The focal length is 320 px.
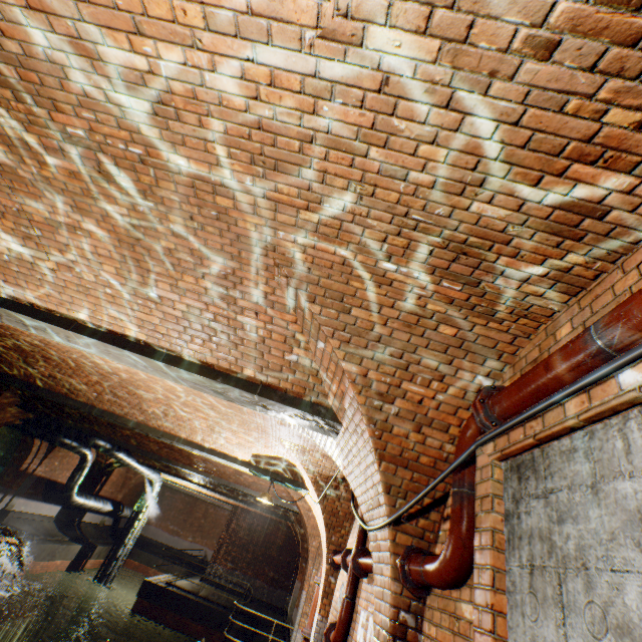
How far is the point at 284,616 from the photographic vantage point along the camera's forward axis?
16.8 m

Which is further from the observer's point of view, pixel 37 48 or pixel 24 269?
pixel 24 269

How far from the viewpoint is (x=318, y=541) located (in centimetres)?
1107

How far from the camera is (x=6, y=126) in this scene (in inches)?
94.0

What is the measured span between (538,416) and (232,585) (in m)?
22.4

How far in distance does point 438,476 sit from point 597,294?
1657mm

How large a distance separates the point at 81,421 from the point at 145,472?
7.65m

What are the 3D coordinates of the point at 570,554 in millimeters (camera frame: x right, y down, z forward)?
(1111, 1039, 1431)

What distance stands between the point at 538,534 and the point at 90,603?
24.4m

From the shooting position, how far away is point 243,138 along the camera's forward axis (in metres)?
1.90

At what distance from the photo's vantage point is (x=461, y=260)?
2.10 m

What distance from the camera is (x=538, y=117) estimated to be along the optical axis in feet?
4.52

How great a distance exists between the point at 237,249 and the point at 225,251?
0.13 metres

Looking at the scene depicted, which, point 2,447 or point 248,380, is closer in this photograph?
point 248,380

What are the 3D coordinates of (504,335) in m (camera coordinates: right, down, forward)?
(1.40, 0.11, 2.45)

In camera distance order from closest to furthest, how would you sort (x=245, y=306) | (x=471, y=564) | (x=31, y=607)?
(x=471, y=564) → (x=245, y=306) → (x=31, y=607)

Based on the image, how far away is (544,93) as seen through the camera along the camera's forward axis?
4.27 feet

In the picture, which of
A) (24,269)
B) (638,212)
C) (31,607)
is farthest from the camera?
(31,607)

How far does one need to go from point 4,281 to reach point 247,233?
366 cm

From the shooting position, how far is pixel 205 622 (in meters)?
15.3

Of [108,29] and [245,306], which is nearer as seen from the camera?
[108,29]

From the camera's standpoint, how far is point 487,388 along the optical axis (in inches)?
94.0

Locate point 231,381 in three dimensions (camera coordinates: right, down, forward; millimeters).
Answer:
(-1072, 725, 3834)
